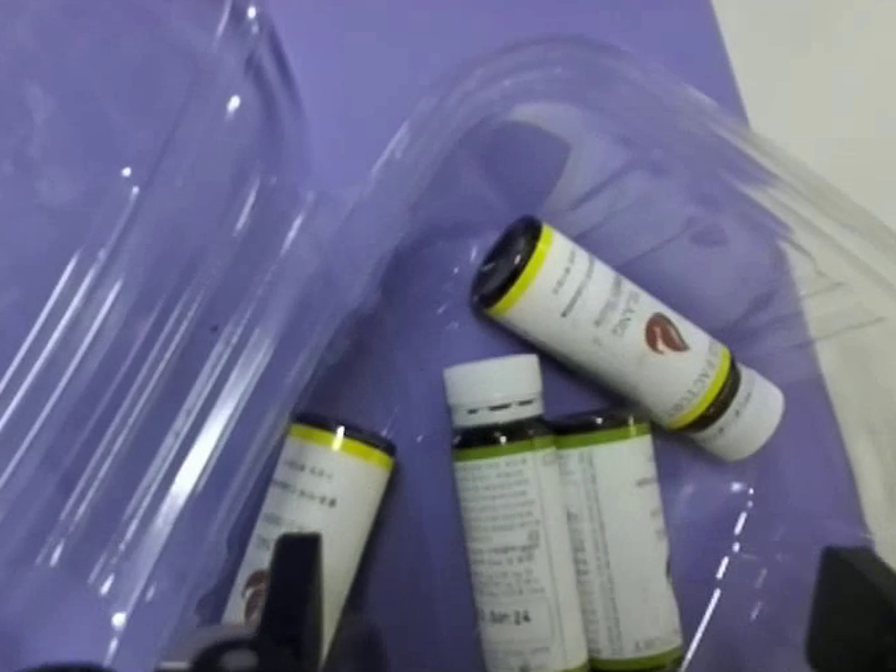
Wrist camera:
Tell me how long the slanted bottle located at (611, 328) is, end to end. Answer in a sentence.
The physical length of the slanted bottle located at (611, 328) comes to roughly 82 millimeters.

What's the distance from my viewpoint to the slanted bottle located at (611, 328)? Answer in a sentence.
The z-distance from the camera to the slanted bottle located at (611, 328) is 217 millimeters.

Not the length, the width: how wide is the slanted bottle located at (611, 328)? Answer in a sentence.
From the image, the width of the slanted bottle located at (611, 328) is estimated at 23 millimeters.

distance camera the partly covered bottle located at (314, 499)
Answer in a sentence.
Seen from the camera, the partly covered bottle located at (314, 499) lies at a depth of 203 millimeters.

